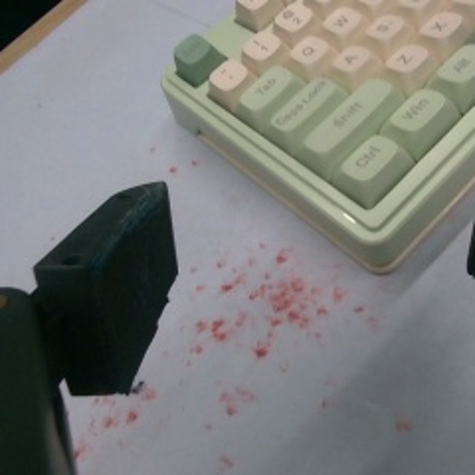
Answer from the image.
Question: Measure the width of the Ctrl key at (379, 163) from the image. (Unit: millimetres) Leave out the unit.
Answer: 22

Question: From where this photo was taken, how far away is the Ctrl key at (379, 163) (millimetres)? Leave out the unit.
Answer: 136

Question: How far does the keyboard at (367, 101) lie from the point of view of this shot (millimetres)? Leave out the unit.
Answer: 149

